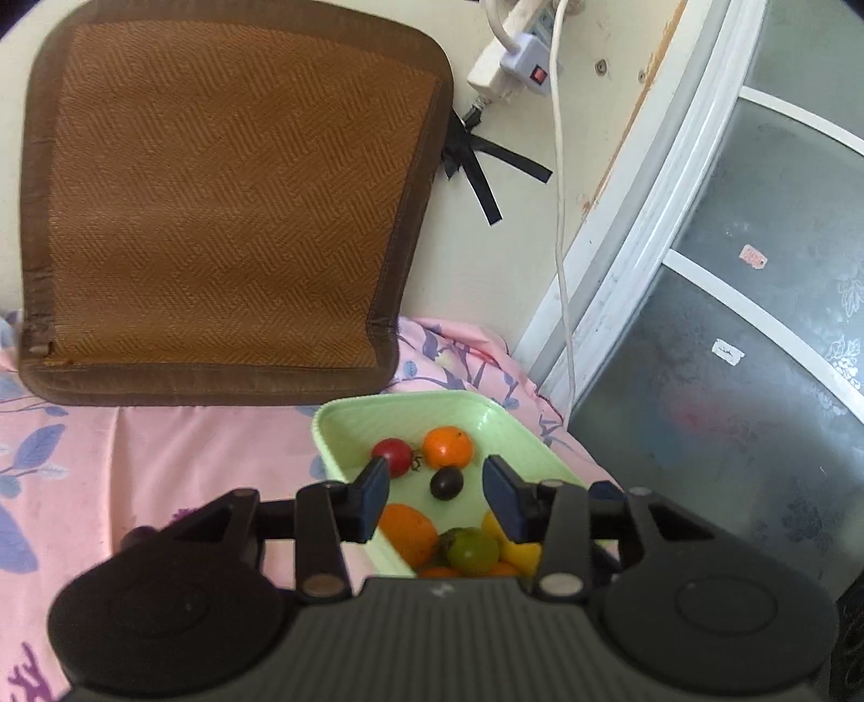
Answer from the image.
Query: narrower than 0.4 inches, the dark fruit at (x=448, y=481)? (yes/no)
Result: no
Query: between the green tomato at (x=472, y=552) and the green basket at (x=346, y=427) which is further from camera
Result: the green basket
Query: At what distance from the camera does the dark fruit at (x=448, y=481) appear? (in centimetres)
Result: 27.8 centimetres
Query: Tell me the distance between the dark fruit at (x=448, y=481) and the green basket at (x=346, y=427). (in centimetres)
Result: 8.1 centimetres
